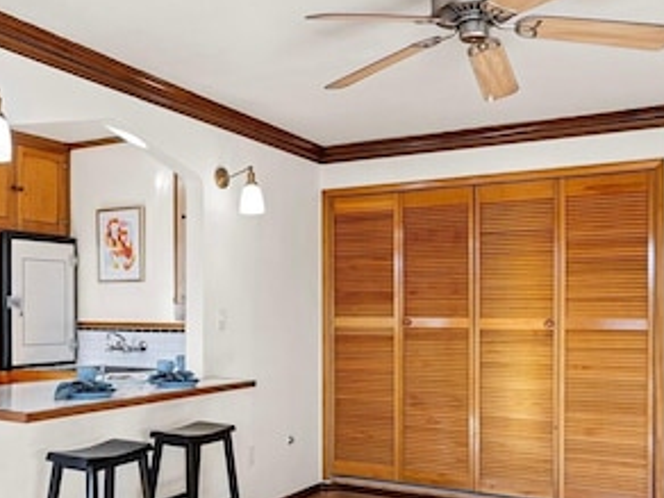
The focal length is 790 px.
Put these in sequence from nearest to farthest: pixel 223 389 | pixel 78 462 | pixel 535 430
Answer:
1. pixel 78 462
2. pixel 223 389
3. pixel 535 430

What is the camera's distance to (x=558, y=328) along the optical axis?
475 cm

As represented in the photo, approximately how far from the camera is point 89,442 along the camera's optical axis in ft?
11.3

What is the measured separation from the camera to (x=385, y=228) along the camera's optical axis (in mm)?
5370

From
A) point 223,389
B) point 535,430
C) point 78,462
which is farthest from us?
point 535,430

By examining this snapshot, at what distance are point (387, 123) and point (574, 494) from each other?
2483 millimetres

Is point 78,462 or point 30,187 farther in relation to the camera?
point 30,187

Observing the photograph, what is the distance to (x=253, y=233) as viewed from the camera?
15.8 ft

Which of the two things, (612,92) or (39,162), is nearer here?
(612,92)

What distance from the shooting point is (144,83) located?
3.82 metres

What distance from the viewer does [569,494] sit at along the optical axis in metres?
4.66

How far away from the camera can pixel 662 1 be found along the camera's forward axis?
3.01 meters

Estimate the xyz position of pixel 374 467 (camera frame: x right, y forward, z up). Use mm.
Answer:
(283, 5288, -1496)

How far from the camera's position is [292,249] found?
5.22 metres

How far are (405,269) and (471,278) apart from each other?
46cm

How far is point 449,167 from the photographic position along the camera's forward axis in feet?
17.0

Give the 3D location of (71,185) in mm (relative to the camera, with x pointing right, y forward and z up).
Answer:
(-1886, 5633, 454)

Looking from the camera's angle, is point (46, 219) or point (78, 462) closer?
point (78, 462)

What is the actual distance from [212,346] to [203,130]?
120 cm

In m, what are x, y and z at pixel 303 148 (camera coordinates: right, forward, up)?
(-0.20, 5.31, 0.66)

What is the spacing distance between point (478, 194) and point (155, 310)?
7.40 feet

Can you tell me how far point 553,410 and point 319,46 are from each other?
2.65m

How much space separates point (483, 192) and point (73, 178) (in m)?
2.87
